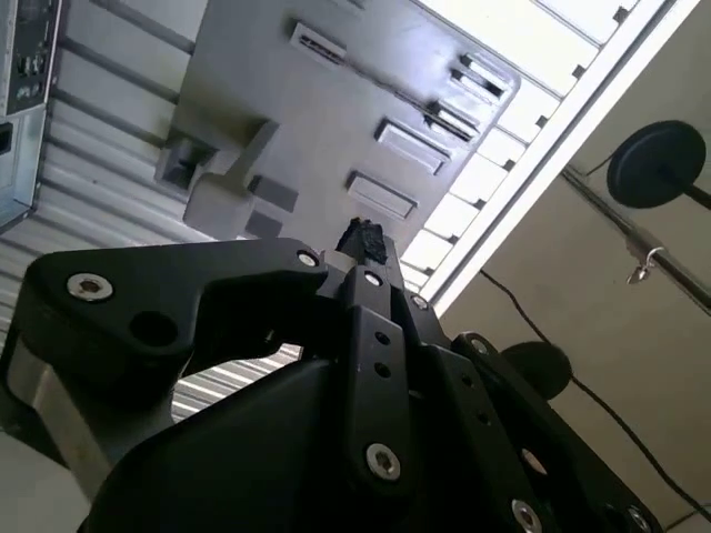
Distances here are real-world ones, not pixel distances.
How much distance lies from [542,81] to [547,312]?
1.254 meters

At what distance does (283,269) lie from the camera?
0.099 m

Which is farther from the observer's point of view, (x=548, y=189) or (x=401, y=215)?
(x=548, y=189)

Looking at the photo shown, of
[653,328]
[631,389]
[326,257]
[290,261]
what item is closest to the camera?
[290,261]

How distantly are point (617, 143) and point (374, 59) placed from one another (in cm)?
104.9

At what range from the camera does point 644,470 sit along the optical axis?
6.314 feet

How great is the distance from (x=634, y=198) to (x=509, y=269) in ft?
1.254

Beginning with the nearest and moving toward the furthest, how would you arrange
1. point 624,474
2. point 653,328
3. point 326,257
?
point 326,257
point 653,328
point 624,474

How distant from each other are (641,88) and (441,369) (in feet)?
4.065

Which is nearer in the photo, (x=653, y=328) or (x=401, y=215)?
(x=401, y=215)

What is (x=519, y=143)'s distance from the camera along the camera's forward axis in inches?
13.56

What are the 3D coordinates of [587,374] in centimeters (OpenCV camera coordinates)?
(85.4, 40.0, 160.0)

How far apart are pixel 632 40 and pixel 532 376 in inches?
58.03

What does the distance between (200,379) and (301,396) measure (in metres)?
0.456

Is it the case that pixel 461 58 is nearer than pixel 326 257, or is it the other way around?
pixel 326 257

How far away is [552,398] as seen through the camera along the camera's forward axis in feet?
5.367

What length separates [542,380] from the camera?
1.600 m

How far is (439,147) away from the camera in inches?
13.27

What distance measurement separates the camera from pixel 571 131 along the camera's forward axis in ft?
1.109

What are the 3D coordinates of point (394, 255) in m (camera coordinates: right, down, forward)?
(0.014, -0.003, 0.153)

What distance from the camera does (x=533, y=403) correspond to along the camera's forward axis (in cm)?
10.0

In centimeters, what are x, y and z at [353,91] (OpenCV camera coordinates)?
(0.0, -12.7, 31.9)

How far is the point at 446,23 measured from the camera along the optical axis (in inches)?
11.68
